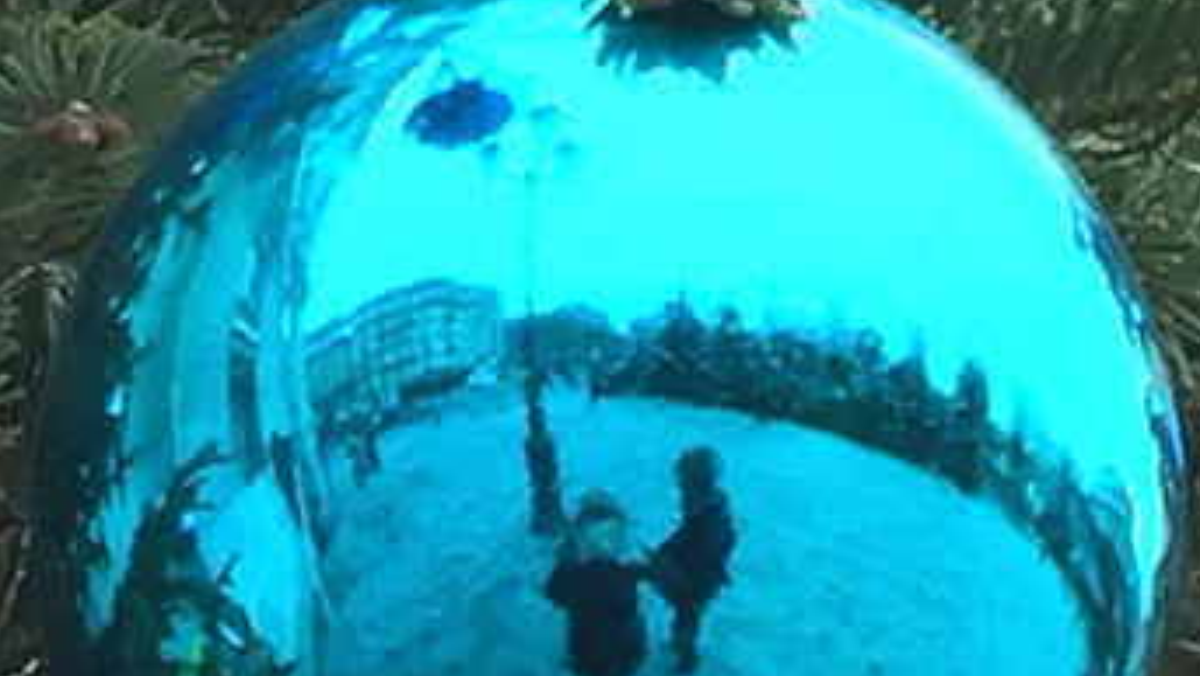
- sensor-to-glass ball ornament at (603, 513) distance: 402 mm
